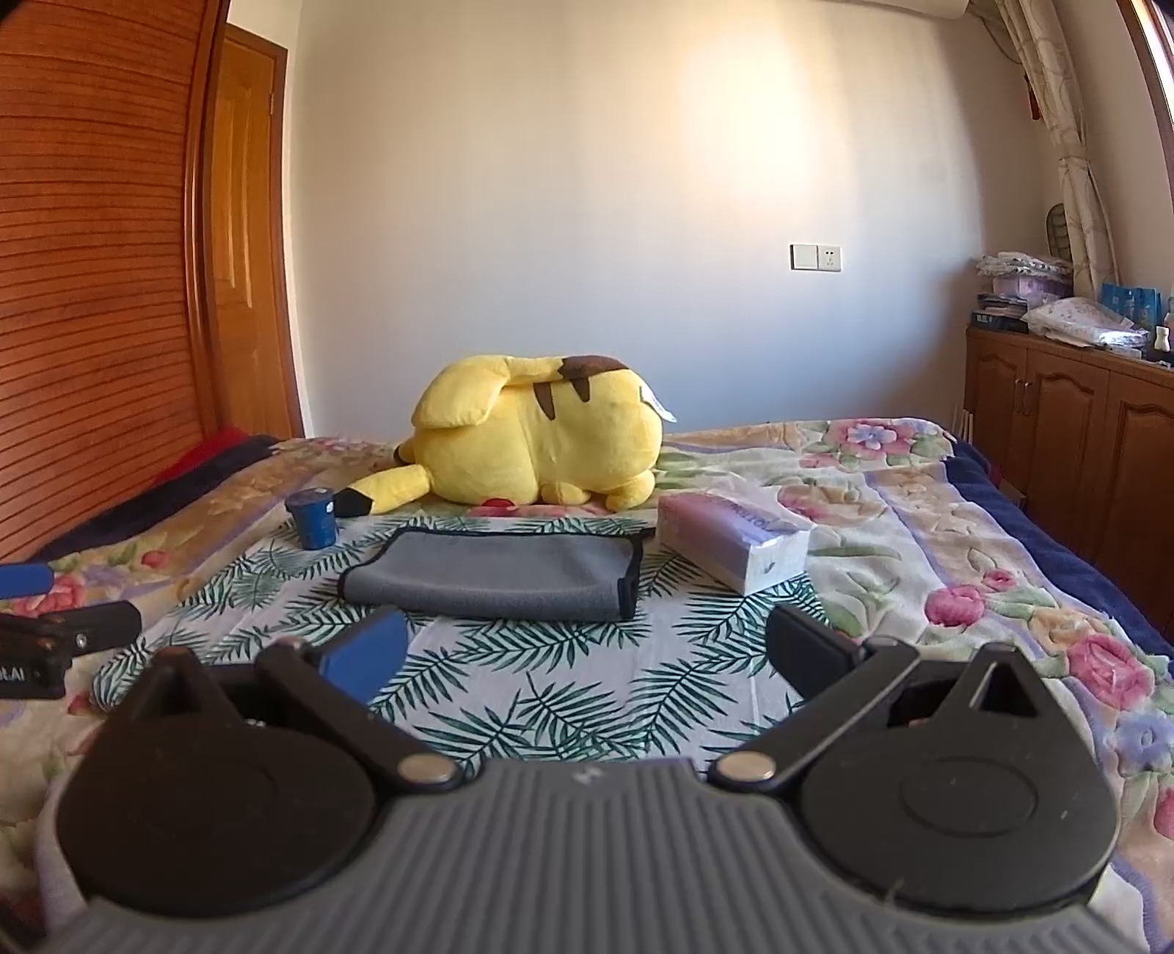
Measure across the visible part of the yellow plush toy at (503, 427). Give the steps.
Physical size ≈ 21.4 cm
Endpoints: (502, 356), (505, 499)
Size in the image = √((505 - 502)² + (499 - 356)²) = 143 px
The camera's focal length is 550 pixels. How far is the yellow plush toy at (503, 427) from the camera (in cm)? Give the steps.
Depth = focal length × physical size / size in the image = 550 × 21.4 / 143 = 82.3 cm
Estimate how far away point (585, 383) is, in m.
0.782
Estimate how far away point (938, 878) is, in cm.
3.3
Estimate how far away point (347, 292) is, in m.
1.789
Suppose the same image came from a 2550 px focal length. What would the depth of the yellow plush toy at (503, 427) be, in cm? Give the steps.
Depth = focal length × physical size / size in the image = 2550 × 21.4 / 143 = 381.6 cm
